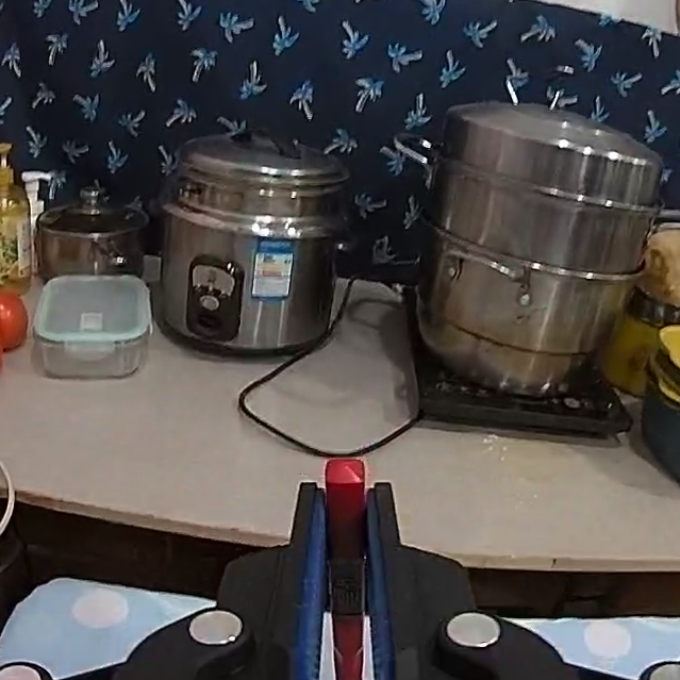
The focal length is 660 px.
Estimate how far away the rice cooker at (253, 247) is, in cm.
85.7
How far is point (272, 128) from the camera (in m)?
1.014
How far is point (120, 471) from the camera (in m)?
0.615
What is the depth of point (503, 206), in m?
0.697
